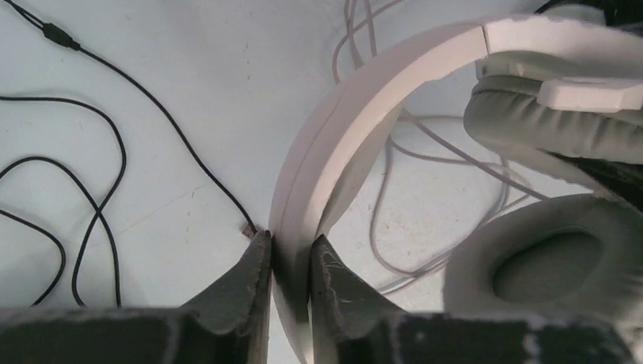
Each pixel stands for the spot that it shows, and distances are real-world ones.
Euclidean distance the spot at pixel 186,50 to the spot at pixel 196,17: 3.5 cm
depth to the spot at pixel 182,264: 37.7 cm
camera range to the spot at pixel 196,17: 38.8 cm
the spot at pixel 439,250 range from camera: 41.2 cm
